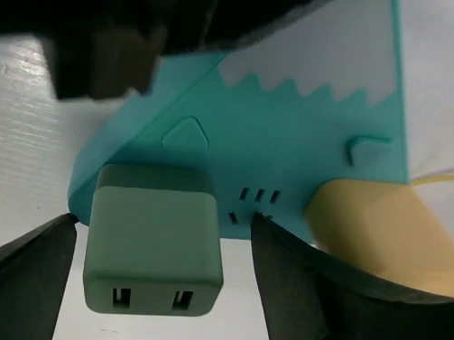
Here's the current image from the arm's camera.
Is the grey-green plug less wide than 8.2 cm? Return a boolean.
true
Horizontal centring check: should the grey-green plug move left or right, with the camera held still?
right
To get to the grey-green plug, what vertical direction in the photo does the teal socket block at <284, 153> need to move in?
down
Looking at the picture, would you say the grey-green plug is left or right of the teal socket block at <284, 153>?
left
